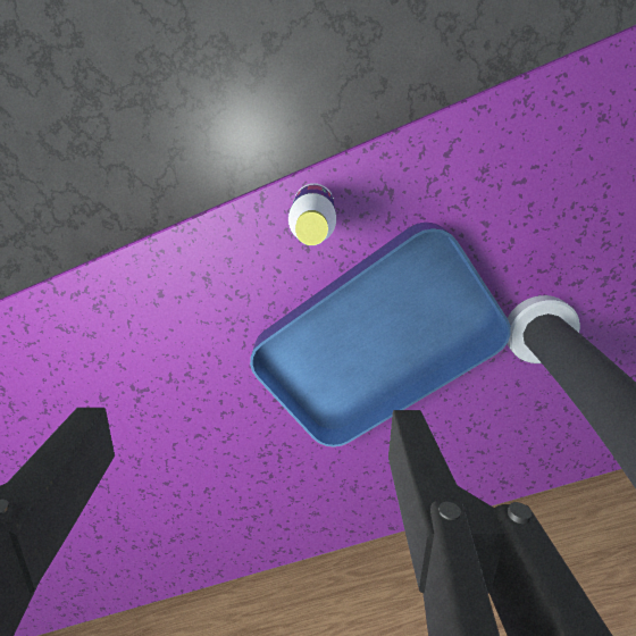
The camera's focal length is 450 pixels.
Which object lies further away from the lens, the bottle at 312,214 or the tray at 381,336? the tray
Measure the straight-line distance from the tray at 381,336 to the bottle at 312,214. 249 millimeters
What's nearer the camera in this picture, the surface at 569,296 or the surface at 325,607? the surface at 569,296
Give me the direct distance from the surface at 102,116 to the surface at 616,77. 1124 millimeters
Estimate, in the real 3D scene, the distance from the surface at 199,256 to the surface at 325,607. 706 millimeters
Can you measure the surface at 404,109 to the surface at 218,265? 808 millimeters
